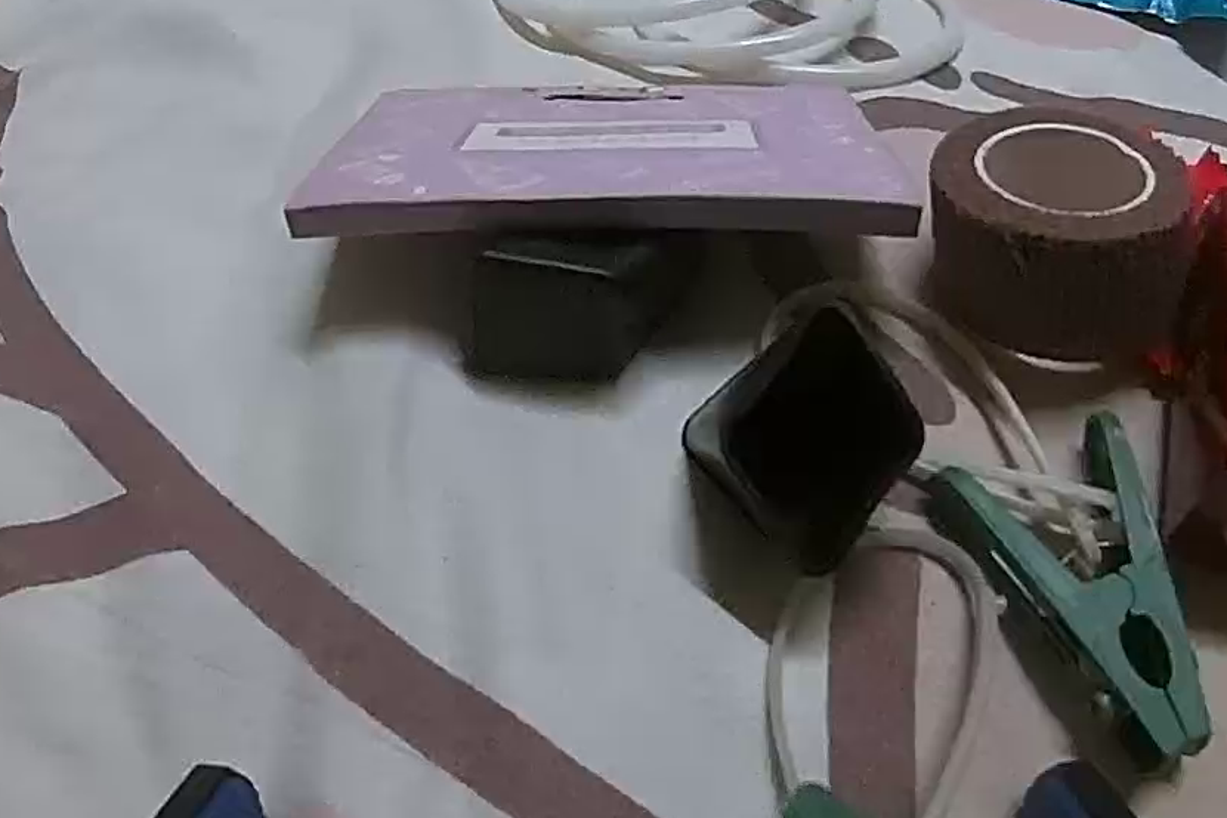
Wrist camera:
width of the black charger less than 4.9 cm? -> Yes.
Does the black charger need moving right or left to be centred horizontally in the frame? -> Left.
